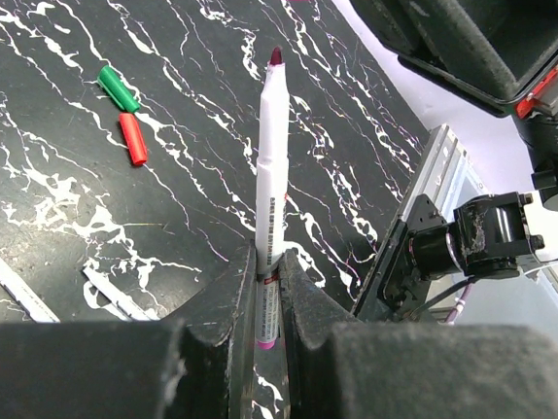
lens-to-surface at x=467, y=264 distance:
42 cm
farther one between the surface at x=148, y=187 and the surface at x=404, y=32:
the surface at x=148, y=187
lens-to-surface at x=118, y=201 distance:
29 cm
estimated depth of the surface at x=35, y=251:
25 cm
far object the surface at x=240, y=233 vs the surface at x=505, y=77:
the surface at x=240, y=233
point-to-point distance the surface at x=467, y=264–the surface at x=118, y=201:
36 cm
